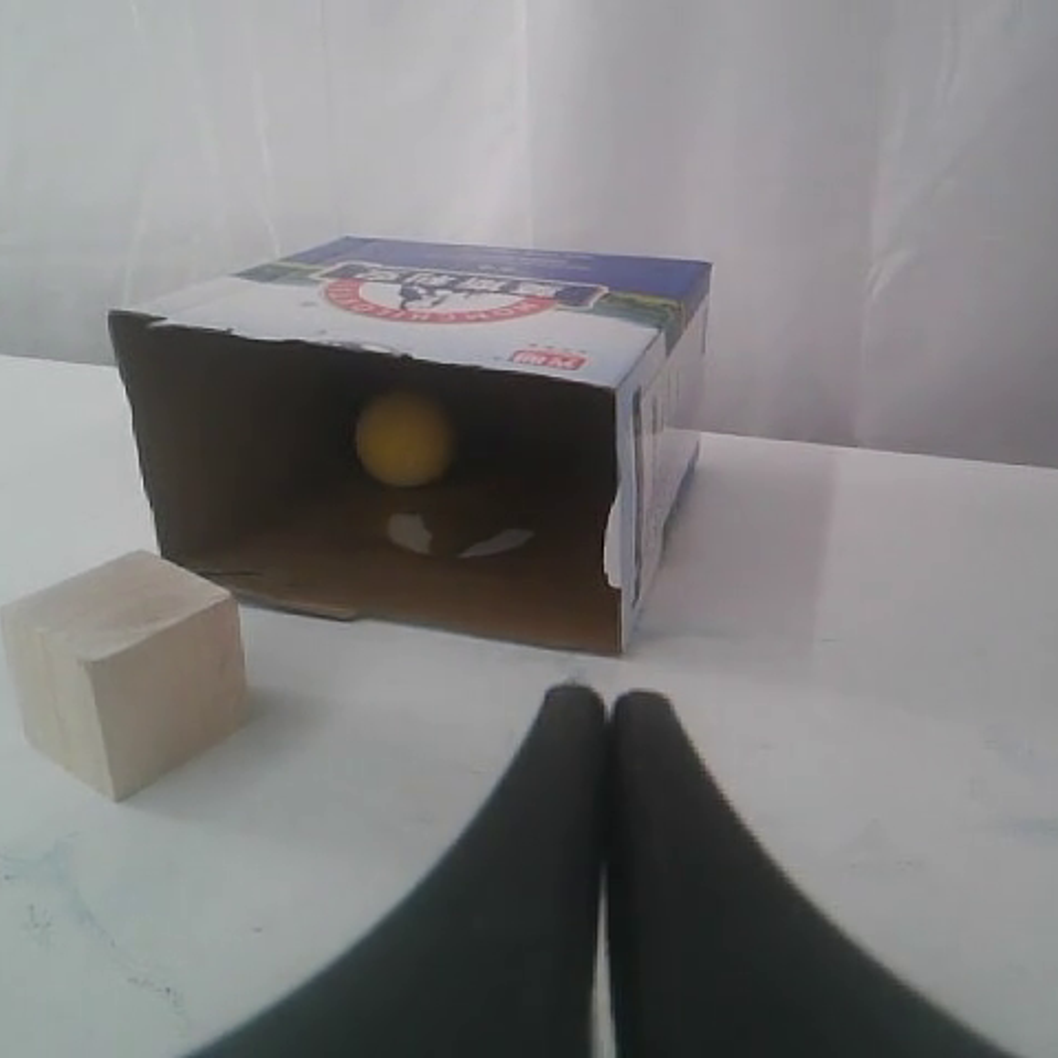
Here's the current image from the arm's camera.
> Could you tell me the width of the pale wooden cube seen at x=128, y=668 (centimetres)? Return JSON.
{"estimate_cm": 8.9}
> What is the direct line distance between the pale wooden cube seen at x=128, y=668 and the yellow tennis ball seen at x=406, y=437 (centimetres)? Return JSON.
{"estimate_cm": 28.2}
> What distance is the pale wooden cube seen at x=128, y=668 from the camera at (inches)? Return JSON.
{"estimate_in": 15.6}
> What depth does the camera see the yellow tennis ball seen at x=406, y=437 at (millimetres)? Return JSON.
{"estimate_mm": 655}
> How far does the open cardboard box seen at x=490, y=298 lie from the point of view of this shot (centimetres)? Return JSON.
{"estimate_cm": 55.9}
